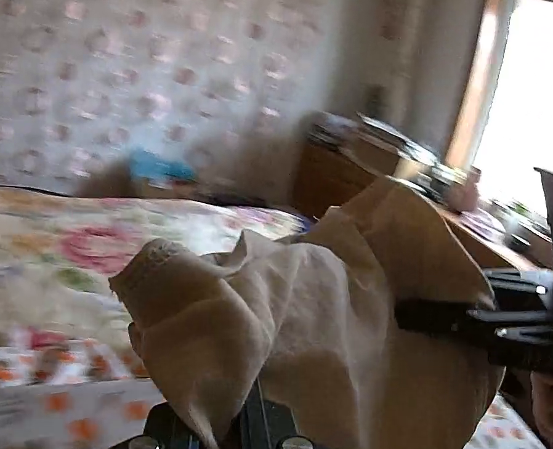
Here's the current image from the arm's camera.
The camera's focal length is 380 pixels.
Question: I need to know if pixel (83, 37) is closer than 1 m to the camera.
Answer: No.

Question: Determine whether pixel (276, 182) is located at a distance greater than 1.3 m from the camera.
Answer: Yes.

Question: Depth to pixel (377, 46), please. (in meters) Number only.
Answer: 2.11

Question: What distance is pixel (202, 140) from the camera at in meters? Number only.
Answer: 1.92

